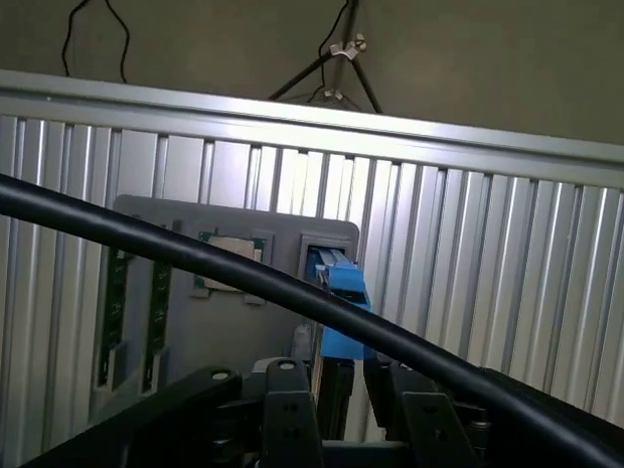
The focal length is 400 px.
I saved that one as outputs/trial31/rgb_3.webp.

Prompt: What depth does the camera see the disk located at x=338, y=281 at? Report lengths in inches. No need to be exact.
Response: About 7 inches.

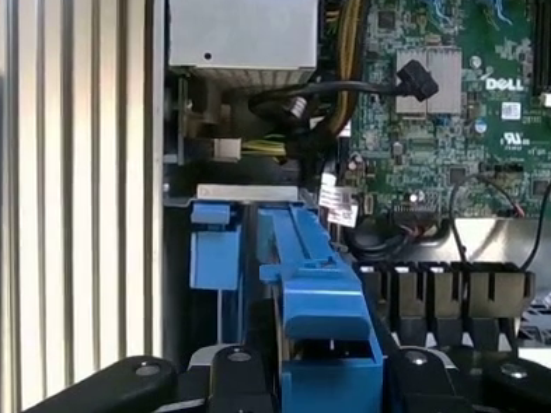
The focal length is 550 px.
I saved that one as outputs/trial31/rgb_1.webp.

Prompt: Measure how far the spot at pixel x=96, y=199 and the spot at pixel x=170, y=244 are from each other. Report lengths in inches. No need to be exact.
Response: About 7 inches.

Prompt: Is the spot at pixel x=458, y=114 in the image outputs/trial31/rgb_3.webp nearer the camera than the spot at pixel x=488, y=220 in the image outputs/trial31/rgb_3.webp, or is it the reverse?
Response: The spot at pixel x=488, y=220 in the image outputs/trial31/rgb_3.webp.

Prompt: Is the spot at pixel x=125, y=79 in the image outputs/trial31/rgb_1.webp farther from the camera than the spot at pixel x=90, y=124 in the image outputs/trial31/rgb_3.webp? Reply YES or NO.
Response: YES.

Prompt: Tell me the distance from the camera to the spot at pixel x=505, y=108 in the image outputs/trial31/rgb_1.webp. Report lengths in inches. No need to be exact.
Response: About 15 inches.

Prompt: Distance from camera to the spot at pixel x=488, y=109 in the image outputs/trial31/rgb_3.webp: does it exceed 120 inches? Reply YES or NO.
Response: NO.

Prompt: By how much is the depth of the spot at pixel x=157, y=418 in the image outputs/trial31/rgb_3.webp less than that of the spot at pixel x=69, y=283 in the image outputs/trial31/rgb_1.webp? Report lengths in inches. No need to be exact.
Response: 13 inches.

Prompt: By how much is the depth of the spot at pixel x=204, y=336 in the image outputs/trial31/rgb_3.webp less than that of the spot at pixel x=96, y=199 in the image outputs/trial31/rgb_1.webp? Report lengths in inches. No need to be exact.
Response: 3 inches.

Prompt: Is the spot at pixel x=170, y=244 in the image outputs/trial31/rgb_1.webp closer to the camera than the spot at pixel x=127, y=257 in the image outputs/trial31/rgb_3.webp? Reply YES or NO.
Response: YES.

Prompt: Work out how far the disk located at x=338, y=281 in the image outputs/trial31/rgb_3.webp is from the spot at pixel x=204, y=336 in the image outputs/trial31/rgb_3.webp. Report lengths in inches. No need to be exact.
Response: About 8 inches.

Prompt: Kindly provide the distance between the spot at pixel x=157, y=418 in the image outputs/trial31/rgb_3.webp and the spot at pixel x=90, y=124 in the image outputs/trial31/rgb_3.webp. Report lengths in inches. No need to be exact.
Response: About 12 inches.

